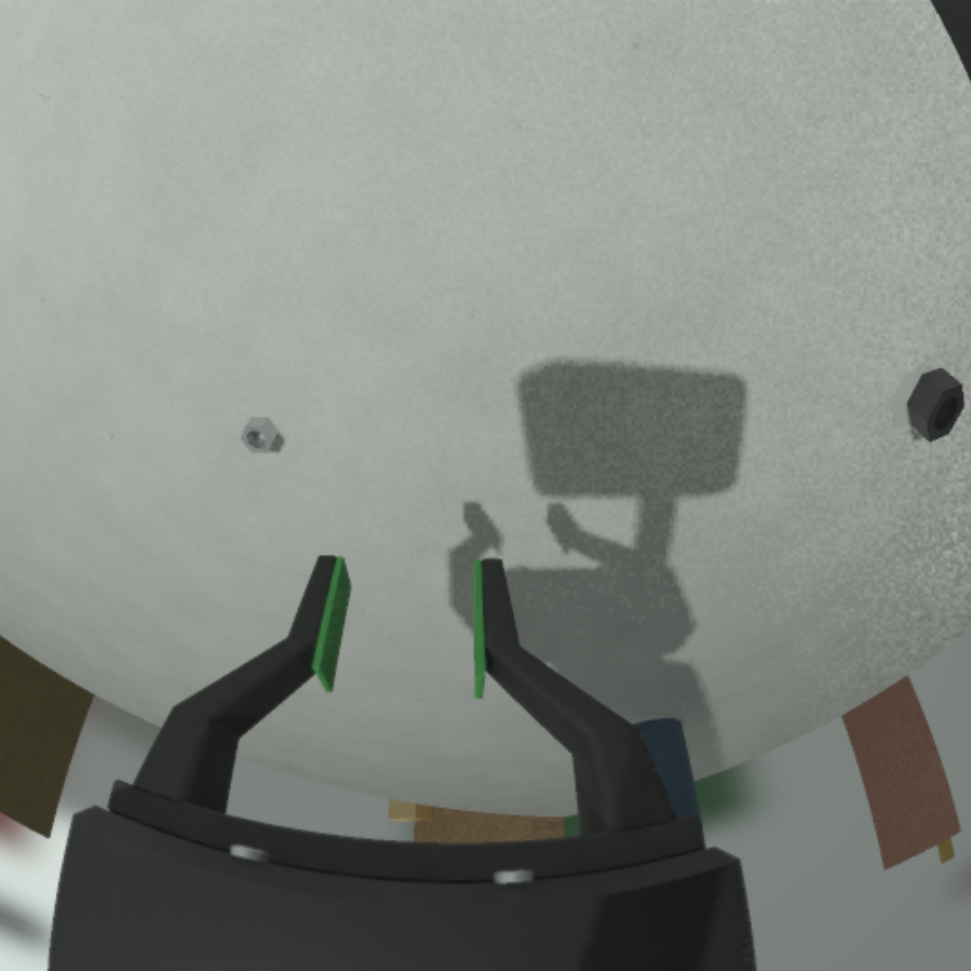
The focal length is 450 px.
Does the TCP fall short of the nut @ (931, 398) after 10 centimetres along its heading? True or false?
false
What's the left-right separation from the fingertips to the nut @ (255, 438) (centimeters)? Digits only. Positive means right.
-7.4
Euclidean distance, fingertips → pixel (897, 407) (centimeters)? Digits only.
24.4
How far is the nut @ (255, 438) beyond where the jaws currently end, along the gripper axis (centimeters)? Digits only.
8.3
gripper pushed 13 centimetres where it points... still short of pixel (547, 478)? True or false?
false
gap between jaw tips and pixel (726, 66) (centimeters)? Digits only.
17.4
